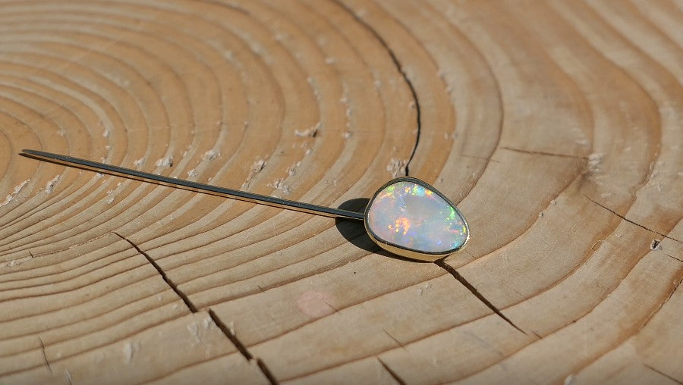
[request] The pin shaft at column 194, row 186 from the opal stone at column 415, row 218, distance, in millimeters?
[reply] 32 mm
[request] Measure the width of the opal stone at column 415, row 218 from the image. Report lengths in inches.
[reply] 0.4 in
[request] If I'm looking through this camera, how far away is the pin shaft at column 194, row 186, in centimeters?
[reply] 14.0 cm
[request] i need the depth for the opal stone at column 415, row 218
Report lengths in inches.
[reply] 5.3 in
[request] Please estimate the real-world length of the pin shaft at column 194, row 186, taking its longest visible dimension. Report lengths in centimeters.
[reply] 4.9 cm
